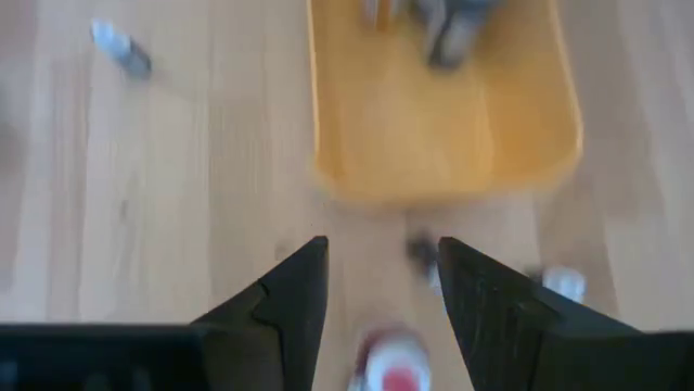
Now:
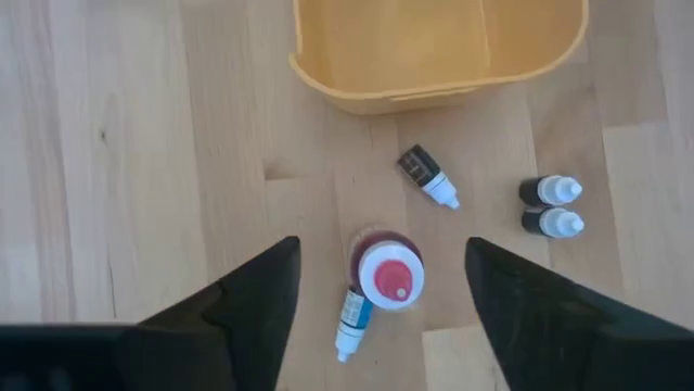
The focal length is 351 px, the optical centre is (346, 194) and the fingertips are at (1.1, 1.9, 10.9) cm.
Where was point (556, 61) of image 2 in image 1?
[553, 167]
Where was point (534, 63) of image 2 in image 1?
[534, 170]
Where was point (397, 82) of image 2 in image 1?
[405, 183]
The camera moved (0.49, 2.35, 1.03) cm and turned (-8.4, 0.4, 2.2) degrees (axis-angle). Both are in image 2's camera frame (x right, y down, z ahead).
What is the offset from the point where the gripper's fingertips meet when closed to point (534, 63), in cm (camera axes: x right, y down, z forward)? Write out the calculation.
In image 1: (534, 170)
Lens distortion: small
With the camera's turn undone = (534, 170) rotated by (8.4, -0.4, -2.2) degrees = (533, 110)
Disparity in y = 110 - 63 = 47 px
Pixels from centre = 110 - 194 = -84 px
Depth = (focal length * move down - pixels from centre * move ahead) / disparity = (351 * 2.35 - (-84) * 1.03) / 47 = (824.85 - (-86.52)) / 47 = 911.37 / 47 = 19.4 cm
Right of the camera = (x - centre x) * depth / focal length = (534 - 346) * 19.4 / 351 = 10.4 cm
Down from the camera = (y - centre y) * depth / focal length = (63 - 194) * 19.4 / 351 = -7.2 cm
Offset = (right, down, depth) - fingertips = (10.4, -7.2, 19.4) - (1.1, 1.9, 10.9) = (9.3, -9.1, 8.5) cm
Is that point where the fingertips would close? no
